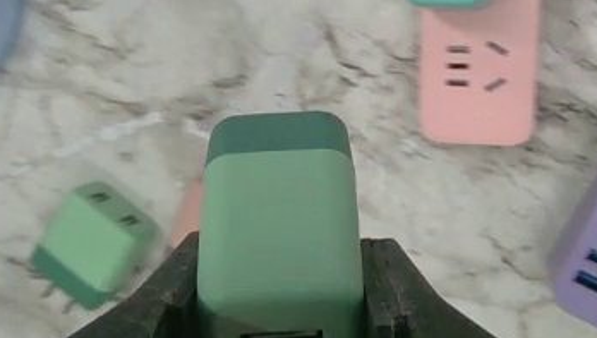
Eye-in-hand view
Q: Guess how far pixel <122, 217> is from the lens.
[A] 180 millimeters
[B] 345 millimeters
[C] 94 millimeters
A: [B] 345 millimeters
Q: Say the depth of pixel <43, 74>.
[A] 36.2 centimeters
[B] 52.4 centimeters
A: [A] 36.2 centimeters
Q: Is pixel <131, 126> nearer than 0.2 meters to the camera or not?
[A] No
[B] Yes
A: [A] No
